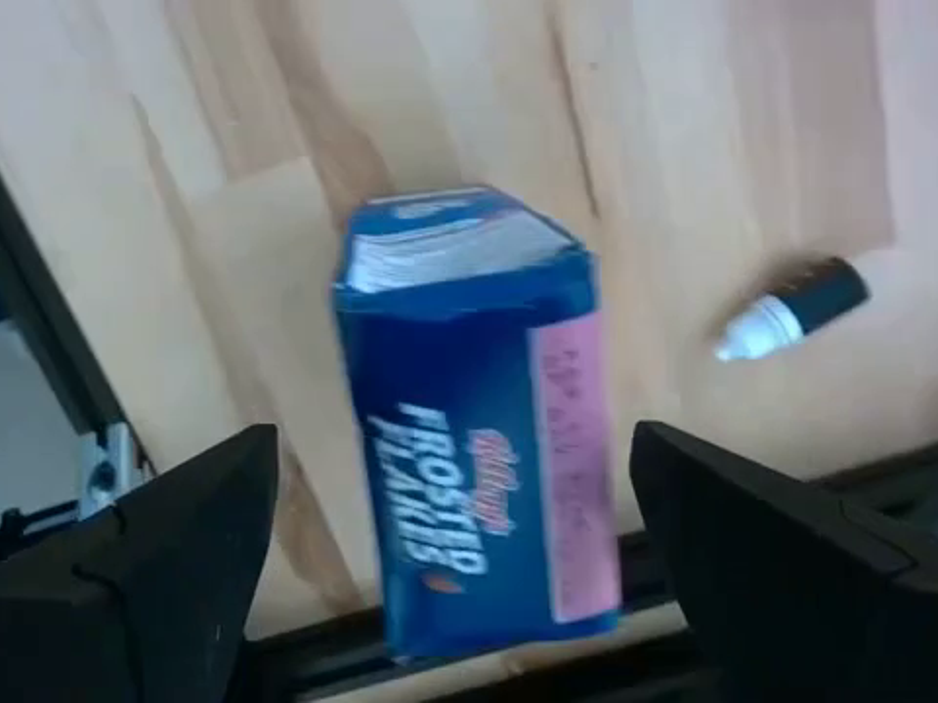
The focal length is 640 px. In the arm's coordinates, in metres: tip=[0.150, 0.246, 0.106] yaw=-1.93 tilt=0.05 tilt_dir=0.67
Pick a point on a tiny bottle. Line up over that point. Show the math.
Tiny bottle: at (825, 291)
Where the gripper would land: (472, 455)
Offset right in the image ≈ 0.118 m
Offset up in the image ≈ 0.005 m
Image right, in the arm's axes = (cos(yaw), sin(yaw)) = (cos(-1.93), sin(-1.93)) = (-0.352, -0.936)
Image up, in the arm's axes = (-sin(yaw), cos(yaw)) = (0.936, -0.352)
Move = offset right × image right + offset up × image up = 0.118 × (-0.352, -0.936) + 0.005 × (0.936, -0.352) = (-0.037, -0.112) m
Goal = tip + move = (0.150, 0.246) + (-0.037, -0.112) = (0.113, 0.134) m
Distance to move = √((-0.037)² + (-0.112)²) = 0.118 m
Lined up before moving (within 0.02 m)? 0.118 ≥ 0.02, so no
